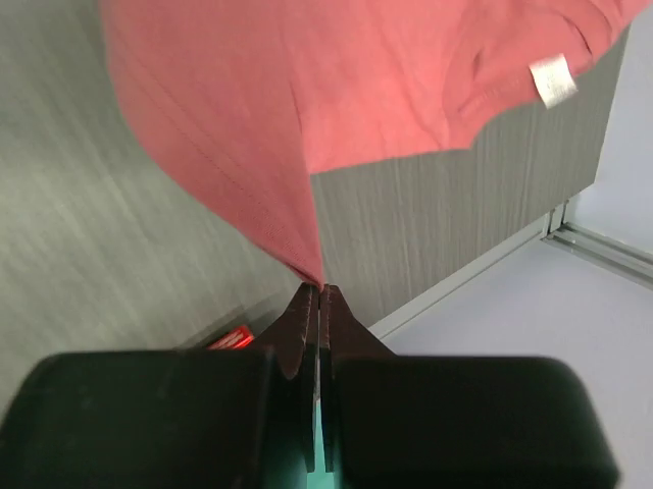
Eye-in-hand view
Which side edge, right or left, would the tag at <554, 82> leave the frame through if it took the shortest horizontal path out?
[a] left
[b] right
=> b
Would turning the camera right reduce the error in centring the tag at <554, 82>?
[a] yes
[b] no
=> a
